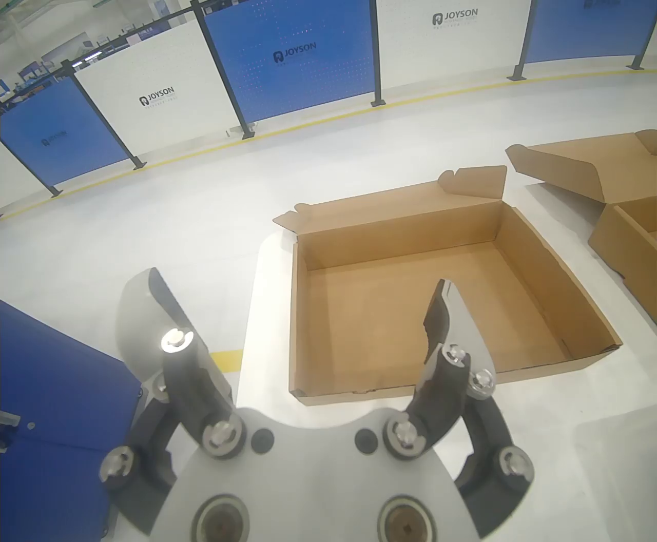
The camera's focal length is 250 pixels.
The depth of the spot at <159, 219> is 208 centimetres.
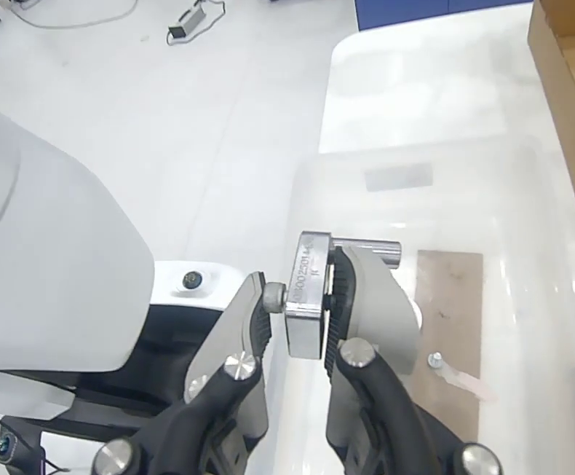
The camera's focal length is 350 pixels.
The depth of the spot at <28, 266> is 24 centimetres.
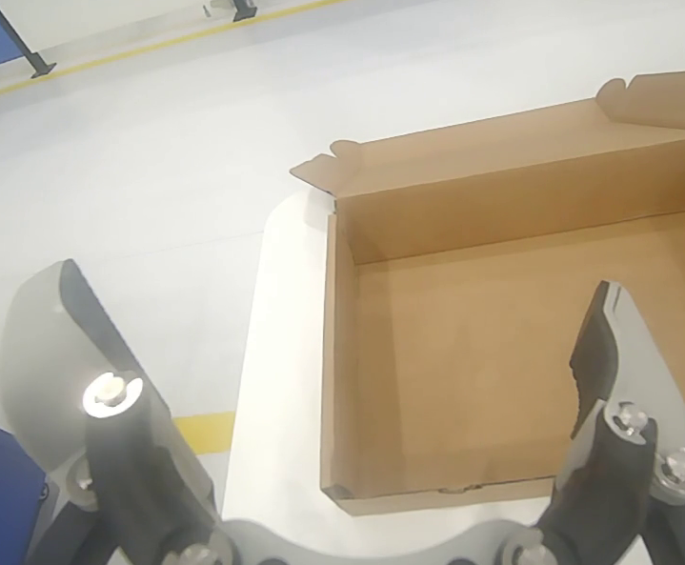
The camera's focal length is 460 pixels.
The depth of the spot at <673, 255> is 34 centimetres.
